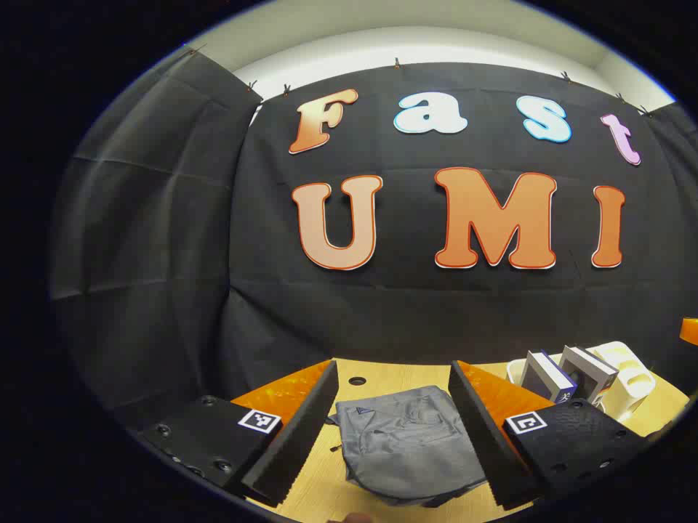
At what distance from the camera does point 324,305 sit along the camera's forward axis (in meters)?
0.843

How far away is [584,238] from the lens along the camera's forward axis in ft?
1.526

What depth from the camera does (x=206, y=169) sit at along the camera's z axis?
77.3cm

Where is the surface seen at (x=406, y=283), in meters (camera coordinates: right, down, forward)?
(0.183, 0.081, 0.719)

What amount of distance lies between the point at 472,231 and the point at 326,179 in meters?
0.541

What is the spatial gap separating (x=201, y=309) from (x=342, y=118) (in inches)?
39.96

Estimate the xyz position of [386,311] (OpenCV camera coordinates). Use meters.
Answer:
(0.123, 0.194, 0.759)

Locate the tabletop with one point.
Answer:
(313, 480)

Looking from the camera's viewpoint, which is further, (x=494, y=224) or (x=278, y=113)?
(x=278, y=113)

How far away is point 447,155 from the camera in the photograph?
2.036 feet

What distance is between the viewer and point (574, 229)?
479 millimetres

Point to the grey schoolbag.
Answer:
(408, 447)

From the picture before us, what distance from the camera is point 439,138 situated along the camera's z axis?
625 millimetres

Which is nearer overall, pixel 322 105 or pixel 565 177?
pixel 565 177

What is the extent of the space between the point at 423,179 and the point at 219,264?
89.0 centimetres

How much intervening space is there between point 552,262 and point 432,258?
410 mm

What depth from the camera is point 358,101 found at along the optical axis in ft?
2.361

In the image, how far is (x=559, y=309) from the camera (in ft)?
1.740
